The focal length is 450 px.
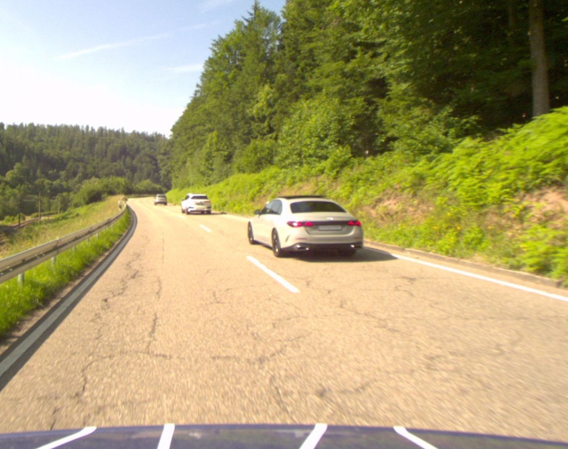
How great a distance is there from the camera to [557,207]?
10181 millimetres

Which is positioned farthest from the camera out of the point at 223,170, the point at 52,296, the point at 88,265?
the point at 223,170

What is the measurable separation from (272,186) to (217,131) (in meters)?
35.5

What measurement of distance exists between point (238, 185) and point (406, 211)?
86.8ft

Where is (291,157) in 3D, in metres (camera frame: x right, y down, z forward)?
(0.08, -4.64, 32.03)

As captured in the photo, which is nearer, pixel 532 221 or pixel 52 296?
pixel 52 296

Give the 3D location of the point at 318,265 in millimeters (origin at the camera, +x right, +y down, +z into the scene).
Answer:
(487, 739, 8639)

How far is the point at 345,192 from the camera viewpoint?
21778mm

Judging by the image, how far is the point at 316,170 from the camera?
28.0m

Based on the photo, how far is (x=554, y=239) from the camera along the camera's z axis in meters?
9.20

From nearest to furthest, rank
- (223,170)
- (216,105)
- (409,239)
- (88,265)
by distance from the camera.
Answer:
(88,265), (409,239), (223,170), (216,105)

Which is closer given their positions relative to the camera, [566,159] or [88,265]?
[88,265]

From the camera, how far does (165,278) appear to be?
8.92 m

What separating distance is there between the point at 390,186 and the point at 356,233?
804 centimetres

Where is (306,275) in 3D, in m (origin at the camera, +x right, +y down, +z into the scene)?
(0.30, 1.01, 9.43)

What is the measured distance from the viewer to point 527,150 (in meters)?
12.6

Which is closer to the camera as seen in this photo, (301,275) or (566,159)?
(301,275)

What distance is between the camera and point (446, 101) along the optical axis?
2077cm

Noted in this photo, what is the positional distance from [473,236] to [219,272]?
5.66 meters

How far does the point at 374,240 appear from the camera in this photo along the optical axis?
29.5 feet

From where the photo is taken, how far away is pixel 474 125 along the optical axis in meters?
17.0

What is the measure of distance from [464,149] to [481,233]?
163 inches

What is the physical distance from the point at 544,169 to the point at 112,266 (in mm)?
10284
